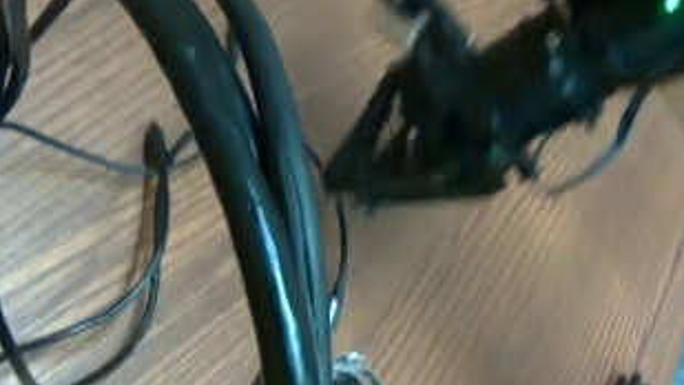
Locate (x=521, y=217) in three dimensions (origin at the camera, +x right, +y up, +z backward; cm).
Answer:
(15.8, -2.2, -64.4)

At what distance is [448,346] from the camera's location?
534mm

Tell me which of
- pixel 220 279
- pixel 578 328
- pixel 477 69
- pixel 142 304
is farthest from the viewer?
pixel 578 328

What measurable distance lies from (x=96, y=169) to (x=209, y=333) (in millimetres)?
114

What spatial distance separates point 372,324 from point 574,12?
0.818ft

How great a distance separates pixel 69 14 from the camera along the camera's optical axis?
430 mm

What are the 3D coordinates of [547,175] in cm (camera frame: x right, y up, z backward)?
(19.5, 1.7, -69.1)

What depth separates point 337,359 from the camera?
1.536 ft

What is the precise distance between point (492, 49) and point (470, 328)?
10.16 inches

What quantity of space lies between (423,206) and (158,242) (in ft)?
0.75

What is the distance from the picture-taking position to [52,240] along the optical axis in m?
0.38

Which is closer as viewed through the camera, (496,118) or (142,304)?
(496,118)

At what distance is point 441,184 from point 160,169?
0.551 feet

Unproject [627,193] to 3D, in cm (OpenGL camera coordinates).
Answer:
(30.3, 0.0, -77.4)

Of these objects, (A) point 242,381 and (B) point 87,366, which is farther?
(A) point 242,381

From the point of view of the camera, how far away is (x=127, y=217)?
0.41 meters

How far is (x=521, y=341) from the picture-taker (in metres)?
0.59

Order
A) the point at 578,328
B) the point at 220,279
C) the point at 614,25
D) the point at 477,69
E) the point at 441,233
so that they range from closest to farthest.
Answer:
1. the point at 614,25
2. the point at 477,69
3. the point at 220,279
4. the point at 441,233
5. the point at 578,328

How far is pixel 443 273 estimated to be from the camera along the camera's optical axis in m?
0.56

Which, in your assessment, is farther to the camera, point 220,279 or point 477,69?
point 220,279

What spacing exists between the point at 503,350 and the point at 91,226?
0.33m

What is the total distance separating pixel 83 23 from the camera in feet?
1.42

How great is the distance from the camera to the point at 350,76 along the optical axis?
56.7cm
